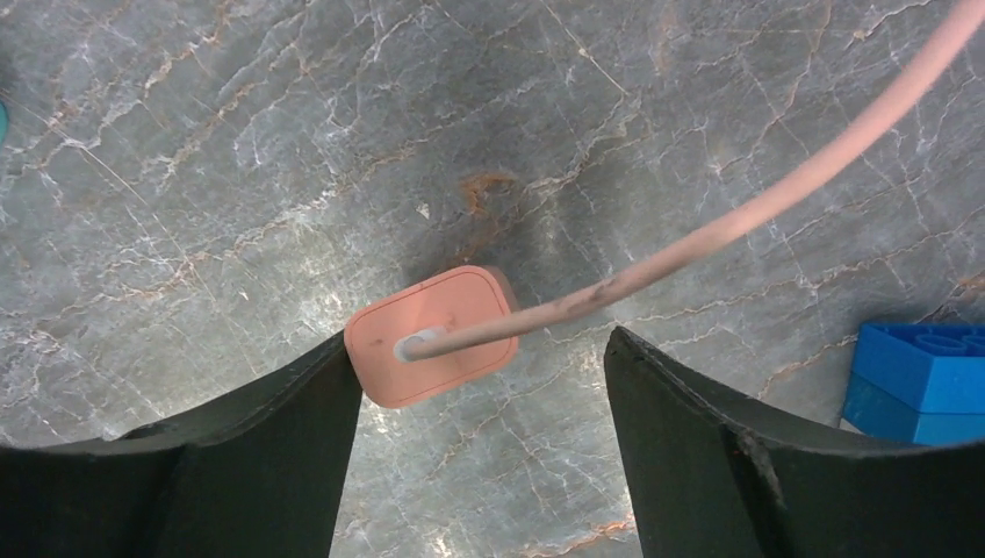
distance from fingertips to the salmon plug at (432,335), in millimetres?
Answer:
26
